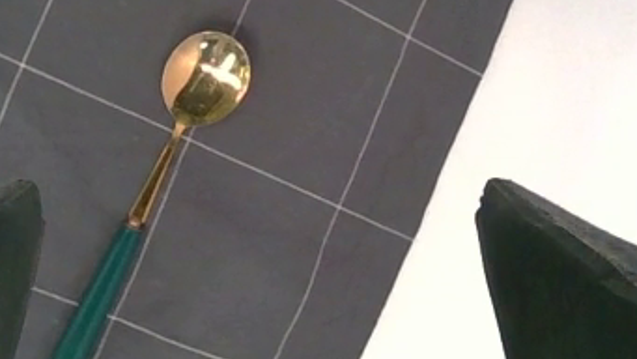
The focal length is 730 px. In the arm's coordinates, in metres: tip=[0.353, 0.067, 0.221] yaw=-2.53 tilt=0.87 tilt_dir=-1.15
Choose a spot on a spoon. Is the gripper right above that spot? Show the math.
Spoon: at (206, 77)
Spot straight below the gripper: (162, 123)
Error right in the picture ≈ 0.018 m
Error up in the picture ≈ 0.023 m
Picture right, in the arm's axes = (cos(yaw), sin(yaw)) = (cos(-2.53), sin(-2.53)) = (-0.819, -0.574)
Picture up, in the arm's axes = (-sin(yaw), cos(yaw)) = (0.574, -0.819)
Move = error right × picture right + error up × picture up = 0.018 × (-0.819, -0.574) + 0.023 × (0.574, -0.819) = (-0.002, -0.029) m
Goal = tip + move = (0.353, 0.067) + (-0.002, -0.029) = (0.351, 0.038) m
Length of the move = √((-0.002)² + (-0.029)²) = 0.029 m
Lined up (within 0.02 m)? 0.029 ≥ 0.02, so no
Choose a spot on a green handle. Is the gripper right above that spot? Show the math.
Green handle: at (77, 344)
Spot straight below the gripper: (162, 123)
Error right in the picture ≈ -0.040 m
Error up in the picture ≈ -0.105 m
Picture right, in the arm's axes = (cos(yaw), sin(yaw)) = (cos(-2.53), sin(-2.53)) = (-0.819, -0.574)
Picture up, in the arm's axes = (-sin(yaw), cos(yaw)) = (0.574, -0.819)
Move = error right × picture right + error up × picture up = -0.040 × (-0.819, -0.574) + (-0.105) × (0.574, -0.819) = (-0.028, 0.109) m
Goal = tip + move = (0.353, 0.067) + (-0.028, 0.109) = (0.325, 0.176) m
Length of the move = √((-0.028)² + 0.109²) = 0.113 m
Lined up (within 0.02 m)? 0.113 ≥ 0.02, so no
